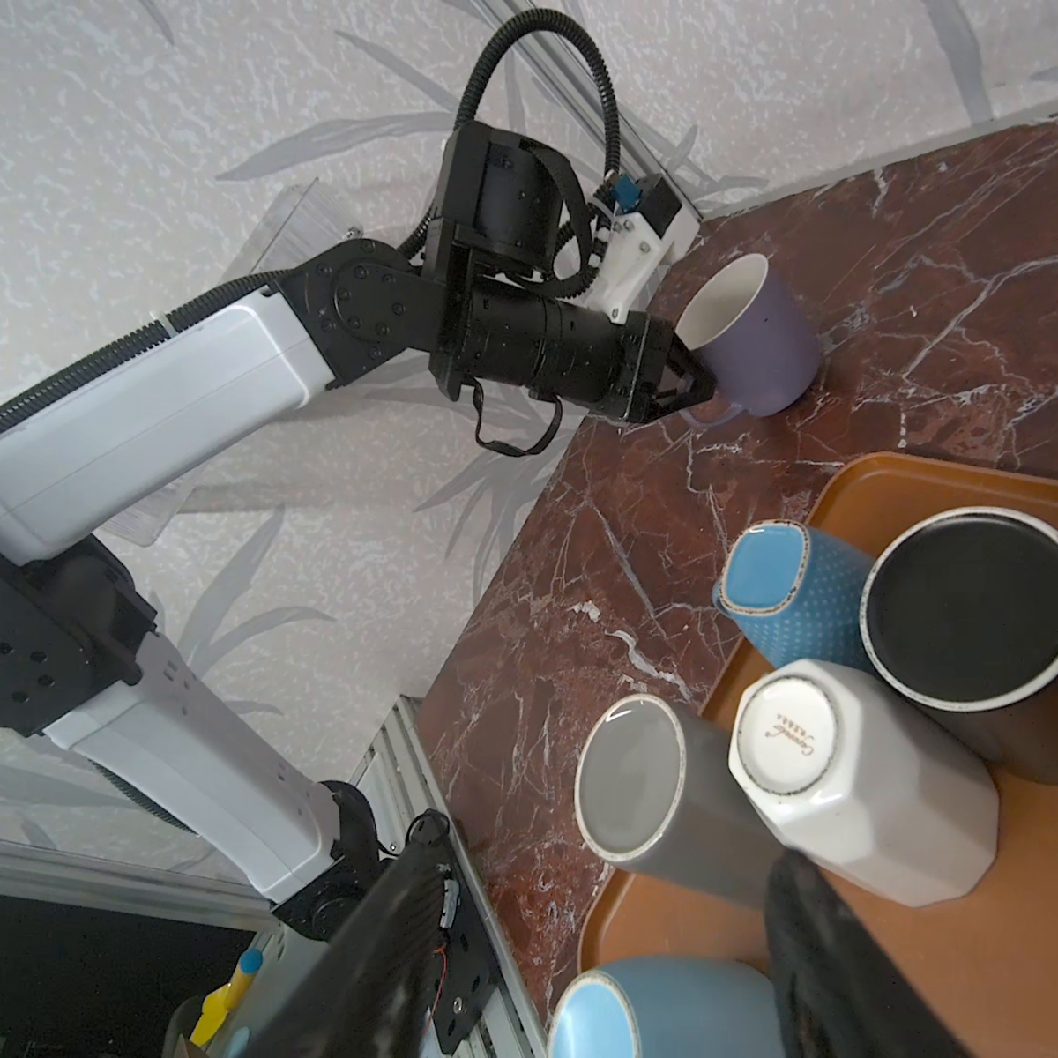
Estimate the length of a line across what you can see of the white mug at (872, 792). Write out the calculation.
Actual size ≈ 12.6 cm
Opposite edges: (745, 692), (980, 877)
Apparent size = √((980 − 745)² + (877 − 692)²) = 299 px
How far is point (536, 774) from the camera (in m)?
0.53
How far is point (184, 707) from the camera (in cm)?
36.2
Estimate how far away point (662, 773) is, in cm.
27.7
